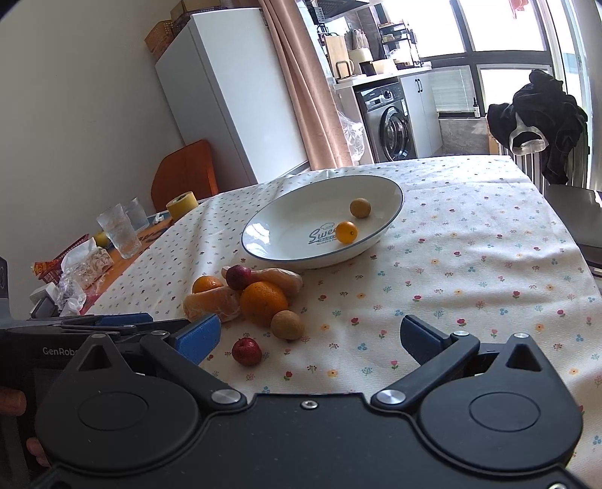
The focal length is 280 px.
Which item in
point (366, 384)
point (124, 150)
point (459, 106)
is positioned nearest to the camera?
point (366, 384)

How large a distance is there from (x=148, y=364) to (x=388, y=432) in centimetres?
7.3

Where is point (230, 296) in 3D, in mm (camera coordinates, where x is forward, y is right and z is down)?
(258, -74, 45)

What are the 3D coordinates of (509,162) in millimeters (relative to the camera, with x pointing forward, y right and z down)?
(386, 354, -152)

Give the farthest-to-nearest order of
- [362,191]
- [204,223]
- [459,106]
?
[459,106] > [204,223] > [362,191]

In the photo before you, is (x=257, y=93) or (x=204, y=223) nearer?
(x=204, y=223)

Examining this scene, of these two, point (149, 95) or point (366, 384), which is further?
point (149, 95)

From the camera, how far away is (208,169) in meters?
1.157

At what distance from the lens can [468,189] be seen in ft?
1.114

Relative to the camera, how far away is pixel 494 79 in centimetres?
181.3

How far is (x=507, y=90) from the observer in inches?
70.45

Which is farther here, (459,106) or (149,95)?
(459,106)

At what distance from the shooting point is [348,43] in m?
2.062

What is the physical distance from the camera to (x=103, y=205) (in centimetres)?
113.3

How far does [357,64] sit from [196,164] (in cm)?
149.8

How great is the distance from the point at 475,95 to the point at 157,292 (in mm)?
2914

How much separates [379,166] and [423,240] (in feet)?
0.937

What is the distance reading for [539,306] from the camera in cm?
16.4

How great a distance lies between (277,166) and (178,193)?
1.686 feet

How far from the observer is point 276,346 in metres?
0.232

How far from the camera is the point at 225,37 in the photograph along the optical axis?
901mm

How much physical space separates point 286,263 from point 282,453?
0.764ft

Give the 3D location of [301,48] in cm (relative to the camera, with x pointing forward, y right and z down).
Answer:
(111.0, -3.5, -97.3)
